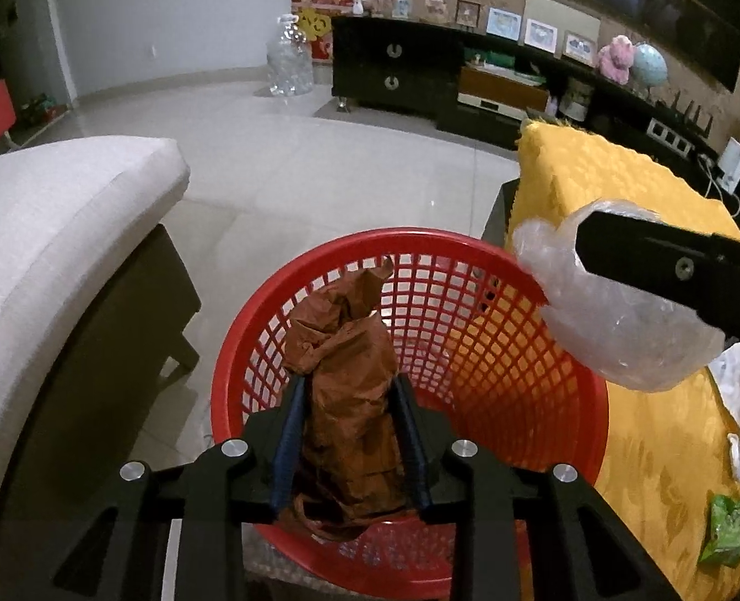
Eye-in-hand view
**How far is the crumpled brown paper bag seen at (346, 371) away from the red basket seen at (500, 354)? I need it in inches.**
6.4 inches

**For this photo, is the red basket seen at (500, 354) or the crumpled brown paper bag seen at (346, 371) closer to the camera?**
the crumpled brown paper bag

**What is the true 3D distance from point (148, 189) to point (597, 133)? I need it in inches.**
58.1 inches

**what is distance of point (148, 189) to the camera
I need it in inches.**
10.9 inches

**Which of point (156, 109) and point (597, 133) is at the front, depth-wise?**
point (597, 133)

